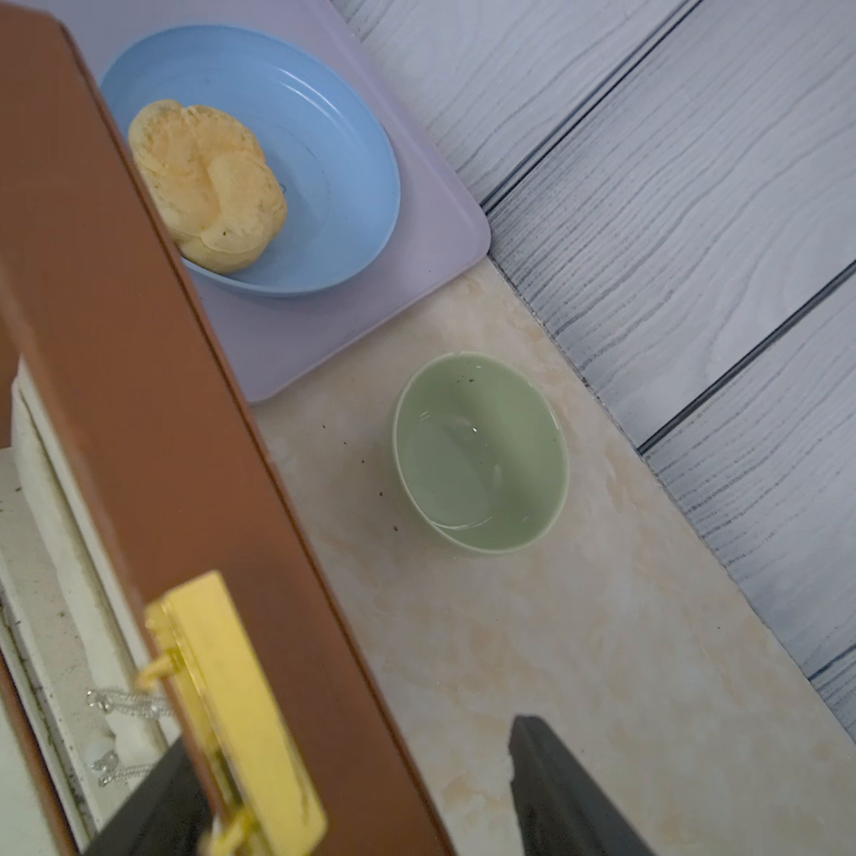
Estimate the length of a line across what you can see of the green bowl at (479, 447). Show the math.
Real size ≈ 10.1 cm
Edge pixels: (403, 483), (557, 421)
Apparent size = sqrt((557 - 403)^2 + (483 - 421)^2) = 166 px
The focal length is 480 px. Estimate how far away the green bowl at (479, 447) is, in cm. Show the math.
Distance from the camera = focal length * real size / apparent size = 480 * 10.1 / 166 = 29.2 cm
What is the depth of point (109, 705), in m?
0.177
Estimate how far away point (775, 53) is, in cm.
25.5
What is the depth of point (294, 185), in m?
0.337
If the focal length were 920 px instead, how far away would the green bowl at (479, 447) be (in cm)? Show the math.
Distance from the camera = focal length * real size / apparent size = 920 * 10.1 / 166 = 56.0 cm
